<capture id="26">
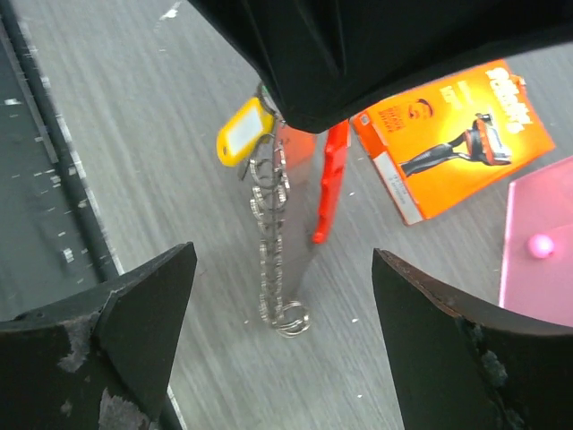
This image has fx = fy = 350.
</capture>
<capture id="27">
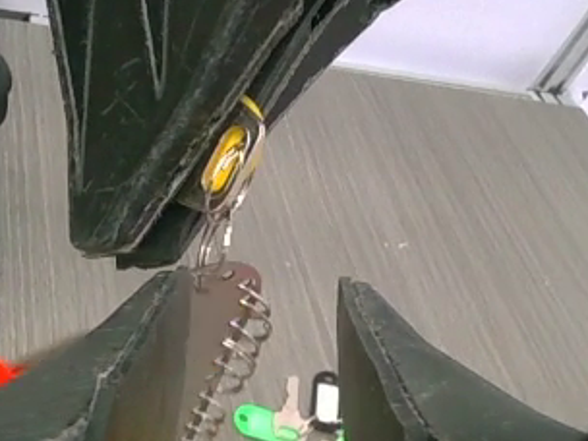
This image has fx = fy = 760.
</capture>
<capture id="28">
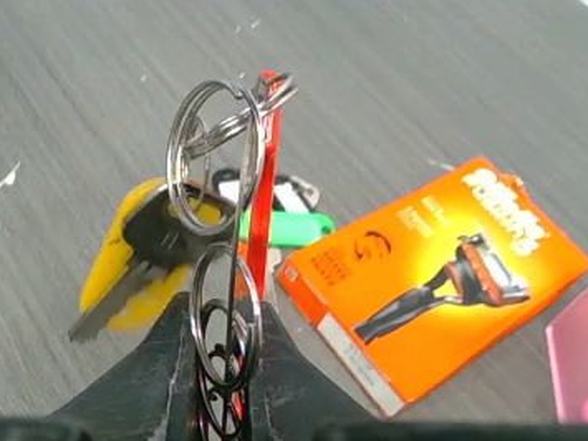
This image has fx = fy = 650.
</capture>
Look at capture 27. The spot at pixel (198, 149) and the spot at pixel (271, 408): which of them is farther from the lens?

Probably the spot at pixel (271, 408).

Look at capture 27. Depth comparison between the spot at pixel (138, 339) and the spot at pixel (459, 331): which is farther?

Farther: the spot at pixel (459, 331)

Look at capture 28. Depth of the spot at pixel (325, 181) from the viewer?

Close to 0.428 metres.

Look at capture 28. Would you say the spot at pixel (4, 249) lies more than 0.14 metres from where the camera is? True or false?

True.

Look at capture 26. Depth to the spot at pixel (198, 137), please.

Depth: 0.248 metres.

